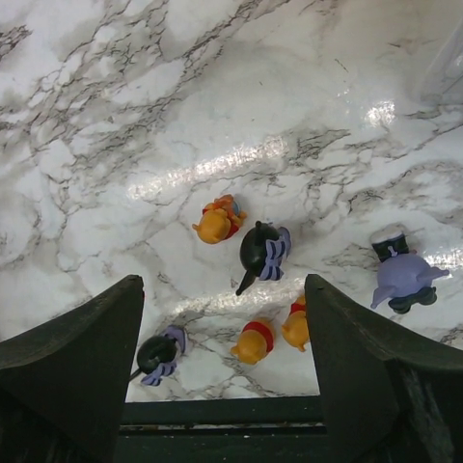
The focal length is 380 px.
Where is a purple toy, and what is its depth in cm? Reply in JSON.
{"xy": [405, 275], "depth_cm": 25.1}
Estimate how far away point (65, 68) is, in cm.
34.8
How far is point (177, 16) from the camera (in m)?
0.306
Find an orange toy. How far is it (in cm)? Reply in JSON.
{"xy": [256, 341], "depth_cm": 29.0}
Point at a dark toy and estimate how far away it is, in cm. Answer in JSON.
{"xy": [266, 245], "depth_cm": 25.6}
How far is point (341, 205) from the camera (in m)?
0.290
